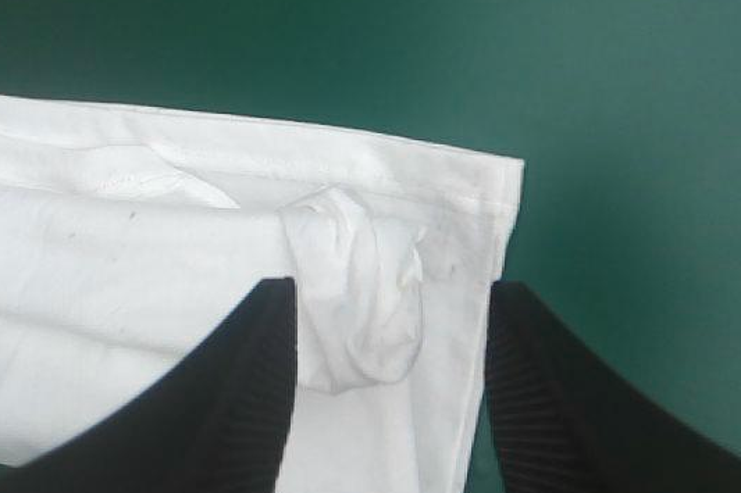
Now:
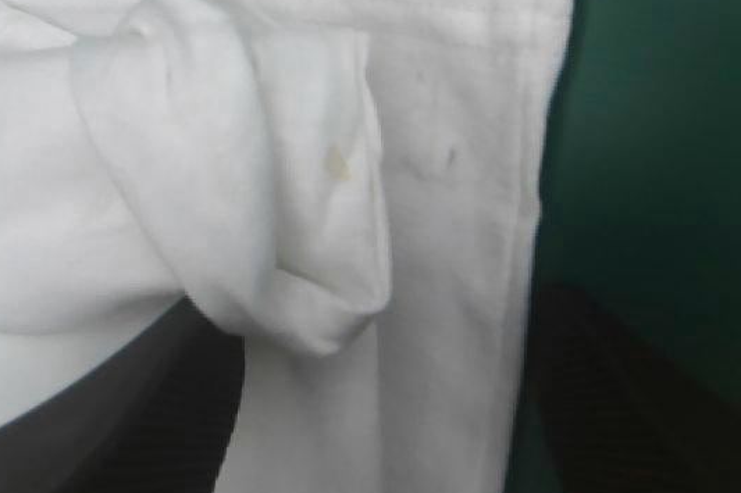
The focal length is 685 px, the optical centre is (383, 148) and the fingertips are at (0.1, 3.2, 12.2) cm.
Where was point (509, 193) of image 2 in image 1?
[484, 288]
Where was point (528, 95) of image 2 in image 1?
[498, 240]
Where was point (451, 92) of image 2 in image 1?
[456, 236]
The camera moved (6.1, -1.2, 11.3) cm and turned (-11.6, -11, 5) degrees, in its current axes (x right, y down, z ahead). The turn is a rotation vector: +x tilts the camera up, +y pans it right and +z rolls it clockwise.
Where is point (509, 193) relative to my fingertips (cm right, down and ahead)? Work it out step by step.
In image 1: (484, 288)
Lens distortion: small
With the camera's turn undone = (484, 288) rotated by (11.6, 11, -5) degrees = (627, 135)
Parallax in x = 627 − 509 = 118 px
Pixels from centre = 627 − 383 = 244 px
Depth = (focal length × move right − pixels from centre × move ahead) / parallax = (685 × 6.1 − 244 × 11.3) / 118 = (4178.5 − 2757.2) / 118 = 1421.3 / 118 = 12.0 cm
Right of the camera = (x − centre x) × depth / focal length = (509 − 383) × 12.0 / 685 = 2.2 cm
Down from the camera = (y − centre y) × depth / focal length = (193 − 148) × 12.0 / 685 = 0.8 cm
From the fingertips = (right, down, depth) − fingertips = (2.2, 0.8, 12.0) − (0.1, 3.2, 12.2) = (2.1, -2.4, -0.2) cm
Between the fingers? no
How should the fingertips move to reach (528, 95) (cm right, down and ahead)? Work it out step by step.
In image 1: (498, 240)
Lens distortion: small
With the camera's turn undone = (498, 240) rotated by (11.6, 11, -5) degrees = (641, 85)
Parallax in x = 641 − 528 = 113 px
Pixels from centre = 641 − 383 = 258 px
Depth = (focal length × move right − pixels from centre × move ahead) / parallax = (685 × 6.1 − 258 × 11.3) / 113 = (4178.5 − 2915.4) / 113 = 1263.1 / 113 = 11.2 cm
Right of the camera = (x − centre x) × depth / focal length = (528 − 383) × 11.2 / 685 = 2.4 cm
Down from the camera = (y − centre y) × depth / focal length = (95 − 148) × 11.2 / 685 = -0.9 cm
From the fingertips = (right, down, depth) − fingertips = (2.4, -0.9, 11.2) − (0.1, 3.2, 12.2) = (2.3, -4.1, -1.0) cm
Between the fingers? no
